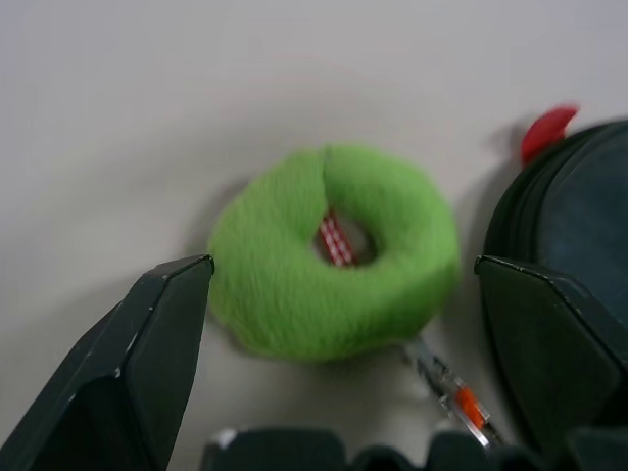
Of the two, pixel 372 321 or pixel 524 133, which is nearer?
pixel 372 321

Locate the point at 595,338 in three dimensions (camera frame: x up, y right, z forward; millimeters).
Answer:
(-16, 45, 64)

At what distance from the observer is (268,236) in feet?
0.332

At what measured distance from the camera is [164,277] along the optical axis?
7.6cm

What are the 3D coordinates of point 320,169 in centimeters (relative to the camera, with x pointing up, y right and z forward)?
(1.8, 0.2, 11.2)

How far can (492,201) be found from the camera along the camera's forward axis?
0.455 feet

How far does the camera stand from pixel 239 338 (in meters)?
0.101

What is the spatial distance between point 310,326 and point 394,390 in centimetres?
3.2

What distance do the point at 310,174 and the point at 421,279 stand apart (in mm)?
40

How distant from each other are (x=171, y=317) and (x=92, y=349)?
0.047 feet

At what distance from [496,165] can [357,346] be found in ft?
0.293

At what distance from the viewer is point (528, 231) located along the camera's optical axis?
4.54 inches

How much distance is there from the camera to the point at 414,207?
109 mm

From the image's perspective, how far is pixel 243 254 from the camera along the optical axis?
100 mm

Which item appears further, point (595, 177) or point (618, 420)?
point (595, 177)

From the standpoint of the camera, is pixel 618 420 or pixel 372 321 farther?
pixel 372 321

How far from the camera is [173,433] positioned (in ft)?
0.241

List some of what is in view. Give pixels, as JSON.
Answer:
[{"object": "green fuzzy ring", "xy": [335, 249]}]
